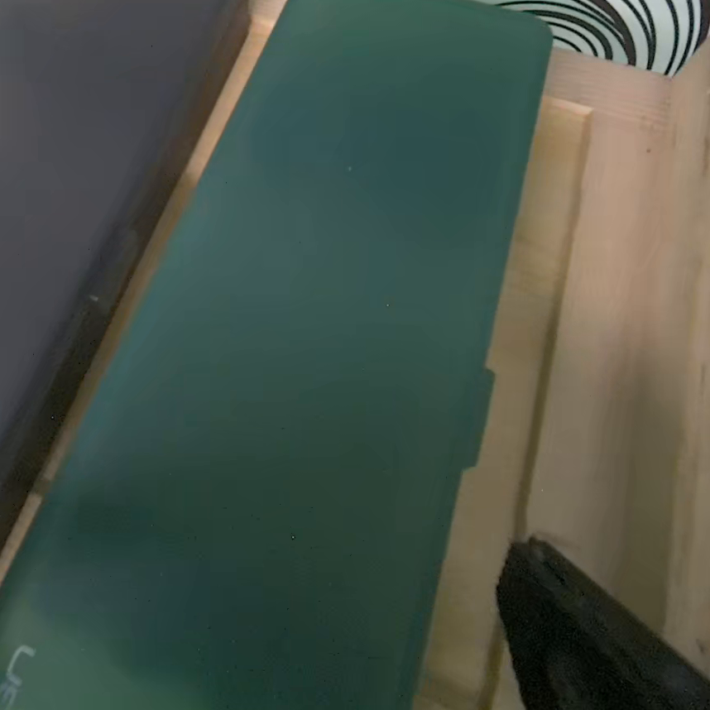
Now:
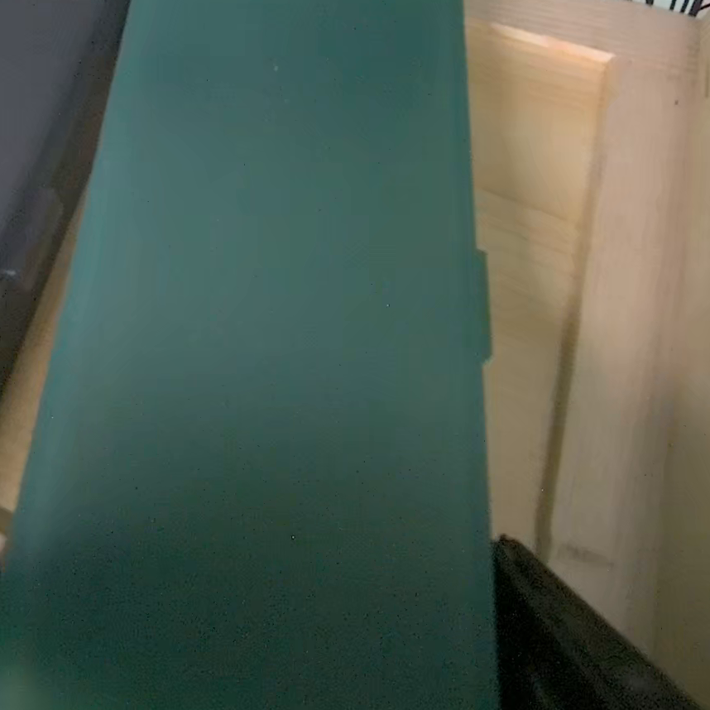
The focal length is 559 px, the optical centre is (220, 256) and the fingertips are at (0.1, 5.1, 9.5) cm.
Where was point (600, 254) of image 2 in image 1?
[575, 283]
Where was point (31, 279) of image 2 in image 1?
[109, 305]
